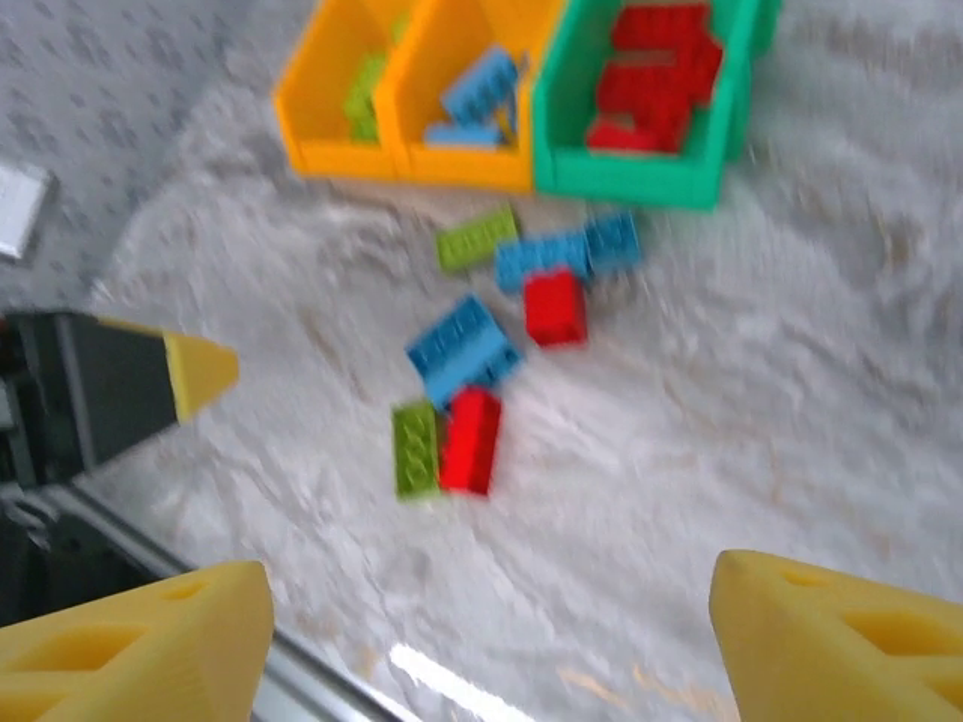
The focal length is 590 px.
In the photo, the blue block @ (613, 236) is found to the right of the gripper.
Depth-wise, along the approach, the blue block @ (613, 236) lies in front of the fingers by 30.6 cm.
